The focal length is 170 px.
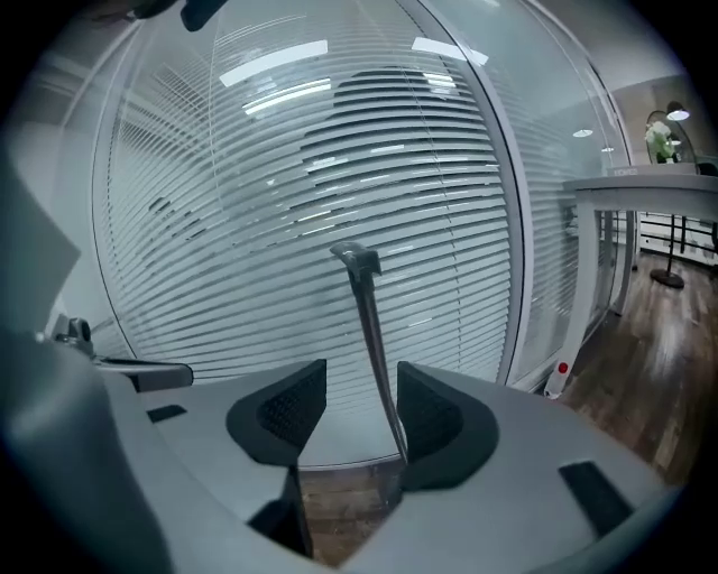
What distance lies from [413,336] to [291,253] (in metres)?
0.242

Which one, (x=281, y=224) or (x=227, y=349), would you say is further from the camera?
(x=227, y=349)

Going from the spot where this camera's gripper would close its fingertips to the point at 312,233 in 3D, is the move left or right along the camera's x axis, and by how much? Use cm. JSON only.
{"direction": "left", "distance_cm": 5.7}

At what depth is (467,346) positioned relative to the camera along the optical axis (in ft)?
1.037

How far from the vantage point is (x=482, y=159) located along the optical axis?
0.204 metres

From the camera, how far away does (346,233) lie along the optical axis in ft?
0.730

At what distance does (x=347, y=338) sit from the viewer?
0.272 meters

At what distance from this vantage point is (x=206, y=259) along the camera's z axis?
0.208m

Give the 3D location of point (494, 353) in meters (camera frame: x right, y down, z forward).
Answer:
(0.333, 0.174, 0.340)

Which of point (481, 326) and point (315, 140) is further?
point (481, 326)

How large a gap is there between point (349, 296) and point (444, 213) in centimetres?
19.0

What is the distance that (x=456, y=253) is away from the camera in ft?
0.825

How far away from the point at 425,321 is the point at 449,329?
6.0 centimetres

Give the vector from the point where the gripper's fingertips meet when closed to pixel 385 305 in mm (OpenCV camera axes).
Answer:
(46, -20, 153)

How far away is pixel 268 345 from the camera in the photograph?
0.263 meters

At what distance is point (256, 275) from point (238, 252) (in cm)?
4.2

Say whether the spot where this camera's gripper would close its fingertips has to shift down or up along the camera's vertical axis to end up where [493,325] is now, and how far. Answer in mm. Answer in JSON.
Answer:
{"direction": "down", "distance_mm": 38}

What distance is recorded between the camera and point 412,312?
27.0cm

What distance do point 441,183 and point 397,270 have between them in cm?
14.7

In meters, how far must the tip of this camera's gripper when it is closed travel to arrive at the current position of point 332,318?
0.157

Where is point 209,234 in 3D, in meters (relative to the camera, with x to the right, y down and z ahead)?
(-0.224, -0.073, 0.197)

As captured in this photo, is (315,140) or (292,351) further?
(292,351)

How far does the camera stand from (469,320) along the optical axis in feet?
0.962

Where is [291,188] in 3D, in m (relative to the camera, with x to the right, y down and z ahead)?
(-0.090, -0.125, 0.196)

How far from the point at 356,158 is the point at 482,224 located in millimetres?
225
